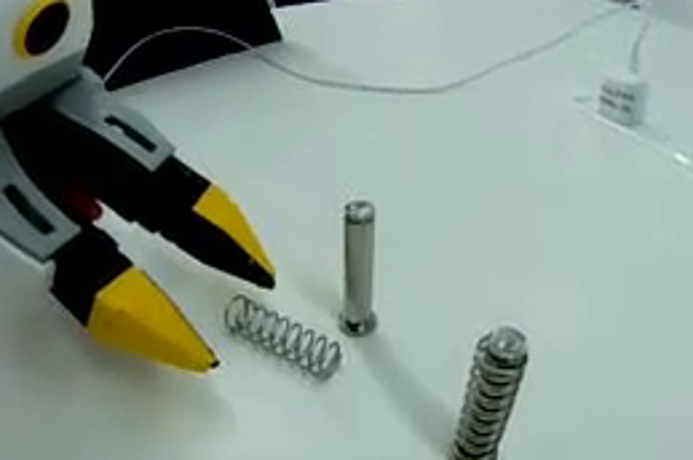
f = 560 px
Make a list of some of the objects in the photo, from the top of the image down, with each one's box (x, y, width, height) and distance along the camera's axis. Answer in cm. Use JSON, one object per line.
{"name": "metal pin", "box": [340, 201, 37, 136], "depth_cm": 23.0}
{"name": "metal coil spring", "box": [225, 294, 117, 86], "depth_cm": 23.1}

